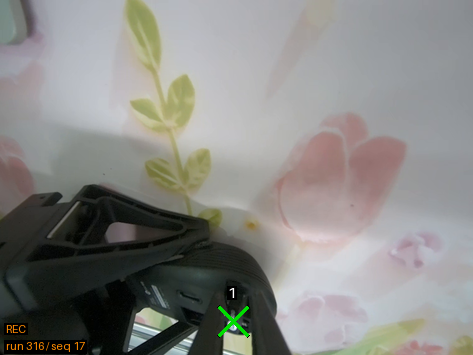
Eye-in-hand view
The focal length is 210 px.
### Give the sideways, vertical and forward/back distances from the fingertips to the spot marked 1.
0.2 cm to the left; 1.4 cm down; 0.1 cm forward

